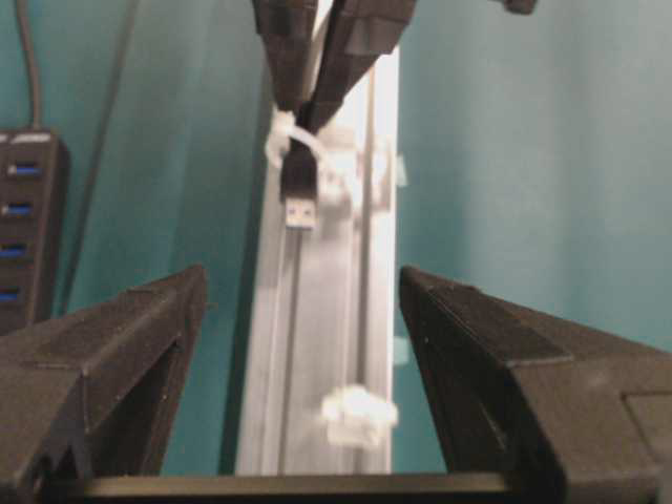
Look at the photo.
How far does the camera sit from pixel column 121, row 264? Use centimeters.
The camera is 30.8 cm from pixel column 121, row 264.
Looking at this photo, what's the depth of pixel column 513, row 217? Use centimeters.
That's 32.3 cm.
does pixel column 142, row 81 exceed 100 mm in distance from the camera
Yep
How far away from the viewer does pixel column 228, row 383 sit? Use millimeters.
Close to 285 mm.
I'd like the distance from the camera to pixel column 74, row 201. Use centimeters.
Its depth is about 32.1 cm.
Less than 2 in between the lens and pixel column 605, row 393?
Nope
